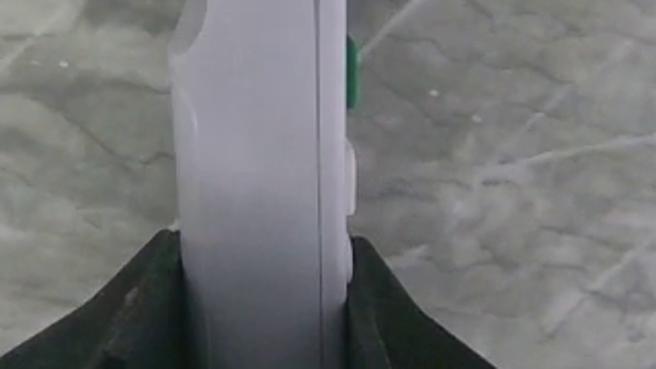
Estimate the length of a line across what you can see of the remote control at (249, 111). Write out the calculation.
Physical size ~ 2.1 cm
Opposite edges: (173, 113), (345, 109)
Size in the image = sqrt((345 - 173)**2 + (113 - 109)**2) = 172 px
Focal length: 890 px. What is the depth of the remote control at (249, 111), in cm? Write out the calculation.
Depth = focal length * physical size / size in the image = 890 * 2.1 / 172 = 10.9 cm
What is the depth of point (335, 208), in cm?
10.9
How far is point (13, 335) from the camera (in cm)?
15.8
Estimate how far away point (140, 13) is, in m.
0.145
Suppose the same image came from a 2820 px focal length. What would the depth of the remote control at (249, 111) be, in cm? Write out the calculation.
Depth = focal length * physical size / size in the image = 2820 * 2.1 / 172 = 34.4 cm
